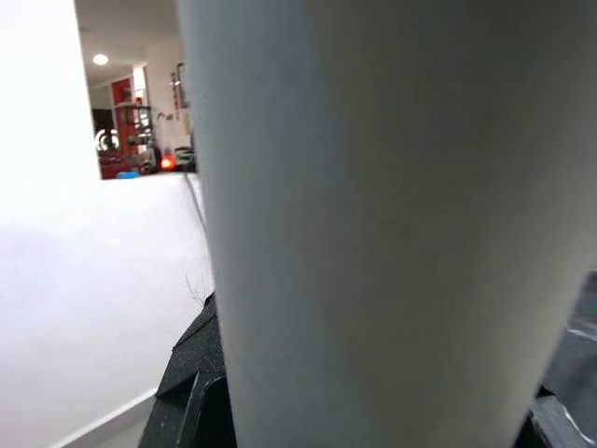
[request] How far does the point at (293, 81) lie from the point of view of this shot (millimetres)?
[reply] 38mm
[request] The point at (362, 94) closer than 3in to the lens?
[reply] Yes
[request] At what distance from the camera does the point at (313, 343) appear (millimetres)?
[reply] 49mm
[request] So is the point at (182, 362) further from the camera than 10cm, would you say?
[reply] No
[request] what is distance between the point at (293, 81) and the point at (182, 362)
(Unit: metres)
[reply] 0.055m
